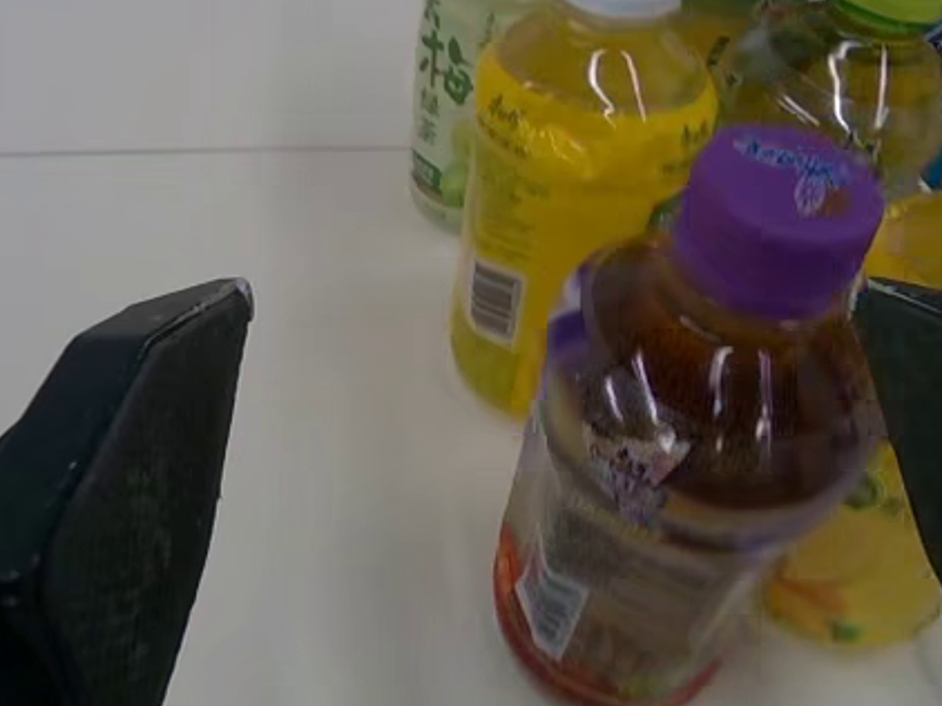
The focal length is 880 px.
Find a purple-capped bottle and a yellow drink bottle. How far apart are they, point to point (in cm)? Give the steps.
Purple-capped bottle: pixel (706, 416), depth ≈ 14.6 cm
Yellow drink bottle: pixel (592, 92), depth ≈ 20.5 cm
Offset in the image plane ≈ 6.4 cm
Depth offset = 20.5 - 14.6 = 5.9 cm
Straight-line distance = sqrt(offset in the image plane^2 + depth offset^2) = sqrt(6.4^2 + 5.9^2) = 8.7 cm
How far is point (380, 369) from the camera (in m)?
0.291
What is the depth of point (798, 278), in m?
0.136
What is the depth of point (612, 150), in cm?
20.6
